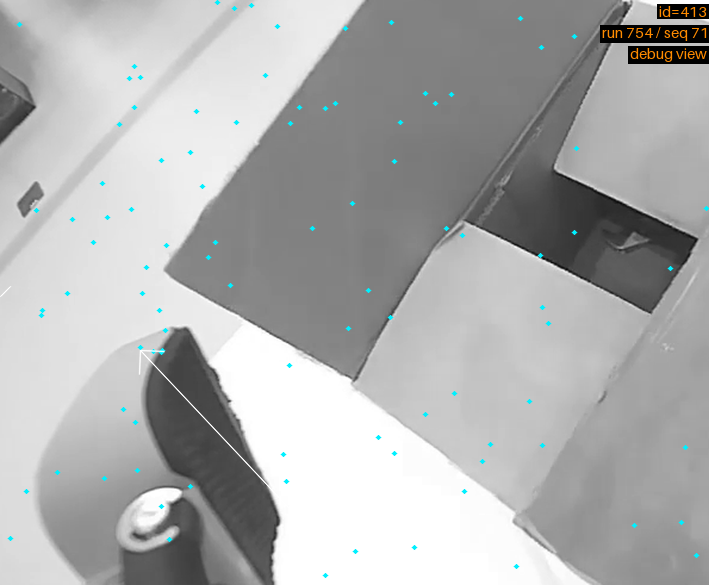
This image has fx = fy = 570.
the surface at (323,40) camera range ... 6ft
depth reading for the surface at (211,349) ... 5ft
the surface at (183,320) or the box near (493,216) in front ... the box near (493,216)
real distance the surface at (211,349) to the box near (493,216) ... 4ft
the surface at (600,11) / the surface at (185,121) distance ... 6ft
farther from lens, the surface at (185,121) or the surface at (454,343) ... the surface at (185,121)
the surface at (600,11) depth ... 1ft
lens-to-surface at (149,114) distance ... 7ft
